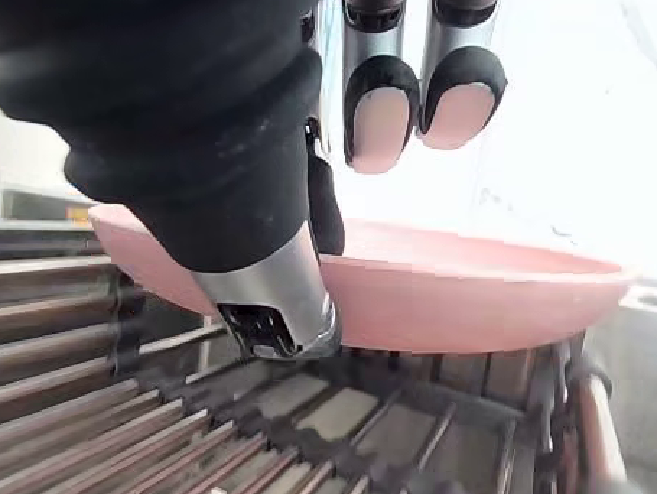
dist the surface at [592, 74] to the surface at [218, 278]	16 inches
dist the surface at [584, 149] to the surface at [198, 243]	15 inches
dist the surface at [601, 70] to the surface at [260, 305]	16 inches
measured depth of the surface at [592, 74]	15 inches
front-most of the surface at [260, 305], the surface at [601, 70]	The surface at [260, 305]
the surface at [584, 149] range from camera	15 inches
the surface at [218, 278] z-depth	3 inches
